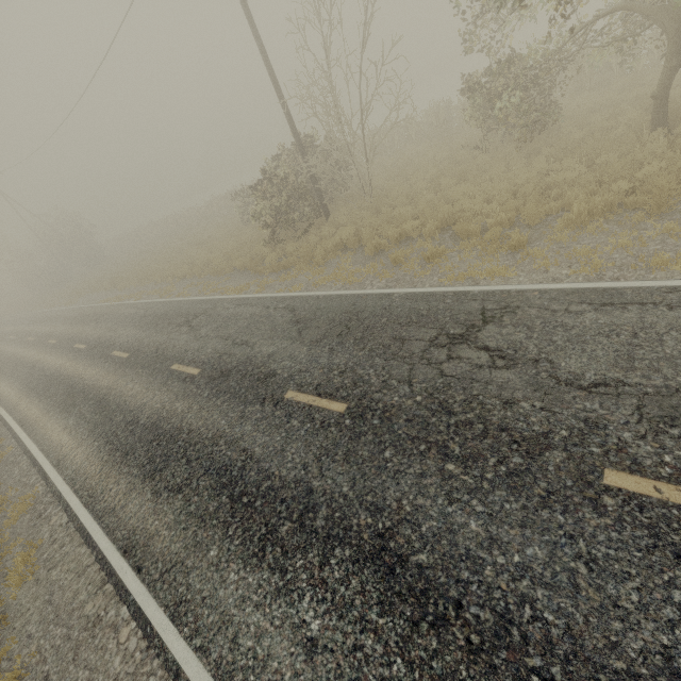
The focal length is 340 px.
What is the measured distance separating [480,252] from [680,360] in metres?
4.75

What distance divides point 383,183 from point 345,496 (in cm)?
1558

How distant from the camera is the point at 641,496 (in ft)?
10.8

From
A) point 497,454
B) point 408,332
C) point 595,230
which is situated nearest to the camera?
point 497,454

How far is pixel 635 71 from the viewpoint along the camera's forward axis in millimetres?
12961

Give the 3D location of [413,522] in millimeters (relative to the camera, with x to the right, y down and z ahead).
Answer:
(845, 2117, 3949)

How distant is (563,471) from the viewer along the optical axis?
3.71 meters

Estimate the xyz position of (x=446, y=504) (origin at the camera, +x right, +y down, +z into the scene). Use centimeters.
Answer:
(123, 191, 395)

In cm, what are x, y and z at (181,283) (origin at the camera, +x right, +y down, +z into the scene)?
(-853, -305, 1827)

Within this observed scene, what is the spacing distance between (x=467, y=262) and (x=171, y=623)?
858cm

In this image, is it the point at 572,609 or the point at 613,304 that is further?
the point at 613,304

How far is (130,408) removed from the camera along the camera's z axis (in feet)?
29.6

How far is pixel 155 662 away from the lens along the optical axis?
13.6 feet

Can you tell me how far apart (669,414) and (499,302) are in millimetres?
3138

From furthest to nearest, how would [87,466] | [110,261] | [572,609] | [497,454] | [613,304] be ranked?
1. [110,261]
2. [87,466]
3. [613,304]
4. [497,454]
5. [572,609]

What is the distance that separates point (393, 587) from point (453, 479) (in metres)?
1.35

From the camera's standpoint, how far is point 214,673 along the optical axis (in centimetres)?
370

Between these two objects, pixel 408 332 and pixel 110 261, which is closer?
pixel 408 332

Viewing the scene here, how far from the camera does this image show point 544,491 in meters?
3.65

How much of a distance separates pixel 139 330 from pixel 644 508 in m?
15.5

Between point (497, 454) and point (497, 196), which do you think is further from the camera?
point (497, 196)
